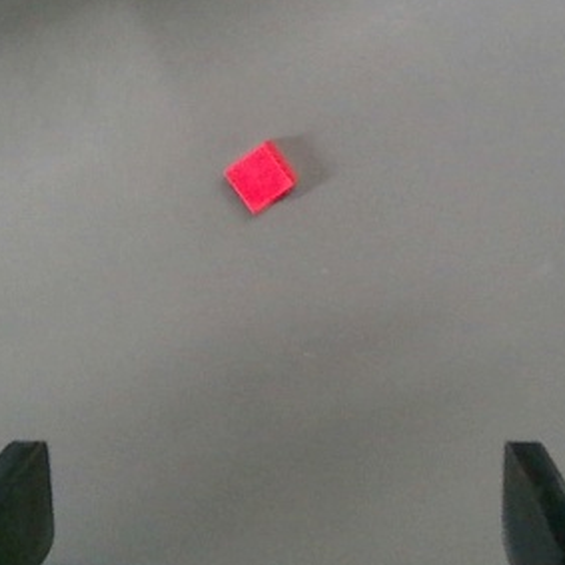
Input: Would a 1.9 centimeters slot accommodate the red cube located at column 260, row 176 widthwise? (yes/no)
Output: no
